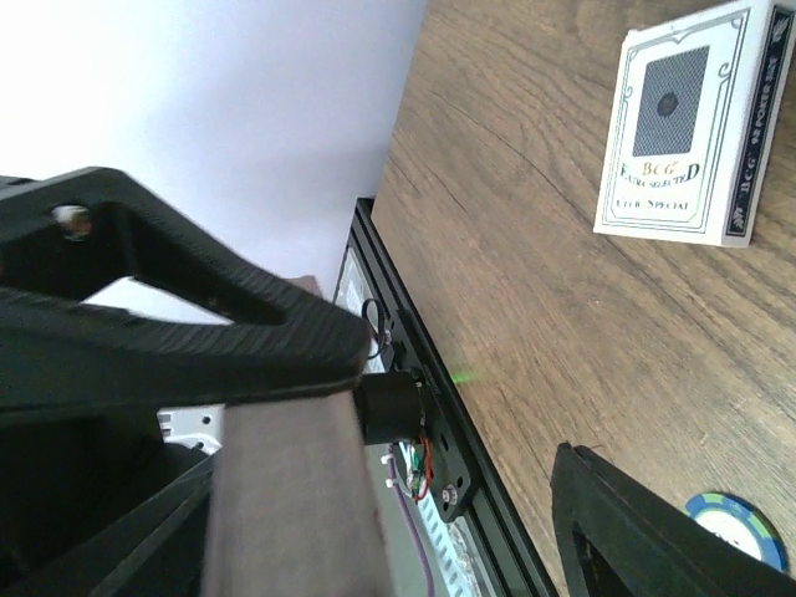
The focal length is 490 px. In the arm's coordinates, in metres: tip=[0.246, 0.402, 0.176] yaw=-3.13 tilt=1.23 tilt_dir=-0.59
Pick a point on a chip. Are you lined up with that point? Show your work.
Chip: pixel (725, 515)
Spot straight below the gripper: right of the image
Error right in the image ≈ -0.046 m
Error up in the image ≈ -0.040 m
Image right, in the arm's axes = (cos(yaw), sin(yaw)) = (cos(-3.13), sin(-3.13)) = (-1.000, -0.012)
Image up, in the arm's axes = (-sin(yaw), cos(yaw)) = (0.012, -1.000)
Move = error right × image right + error up × image up = -0.046 × (-1.000, -0.012) + (-0.040) × (0.012, -1.000) = (0.046, 0.041) m
Target = tip + move = (0.246, 0.402) + (0.046, 0.041) = (0.292, 0.443) m
Length of the move = √(0.046² + 0.041²) = 0.062 m
Lined up (within 0.02 m)? 0.062 ≥ 0.02, so no
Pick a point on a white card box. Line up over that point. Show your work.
White card box: pixel (700, 80)
Spot straight below the gripper: right of the image
Error right in the image ≈ -0.025 m
Error up in the image ≈ 0.130 m
Image right, in the arm's axes = (cos(yaw), sin(yaw)) = (cos(-3.13), sin(-3.13)) = (-1.000, -0.012)
Image up, in the arm's axes = (-sin(yaw), cos(yaw)) = (0.012, -1.000)
Move = error right × image right + error up × image up = -0.025 × (-1.000, -0.012) + 0.130 × (0.012, -1.000) = (0.027, -0.130) m
Target = tip + move = (0.246, 0.402) + (0.027, -0.130) = (0.273, 0.272) m
Length of the move = √(0.027² + (-0.130)²) = 0.133 m
Lined up already (within 0.02 m)? 0.133 ≥ 0.02, so no
